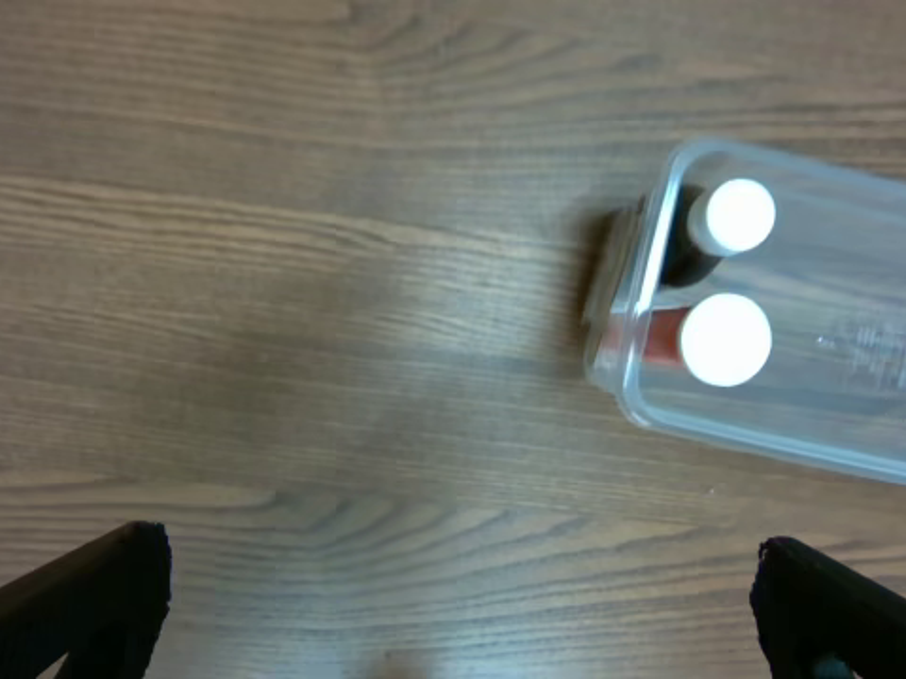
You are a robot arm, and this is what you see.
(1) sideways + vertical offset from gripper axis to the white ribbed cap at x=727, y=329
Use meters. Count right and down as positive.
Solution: 0.099, 0.023
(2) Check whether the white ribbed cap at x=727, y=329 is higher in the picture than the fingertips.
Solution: yes
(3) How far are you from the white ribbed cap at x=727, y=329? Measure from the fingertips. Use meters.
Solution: 0.169
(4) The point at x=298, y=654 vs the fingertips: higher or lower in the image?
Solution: lower
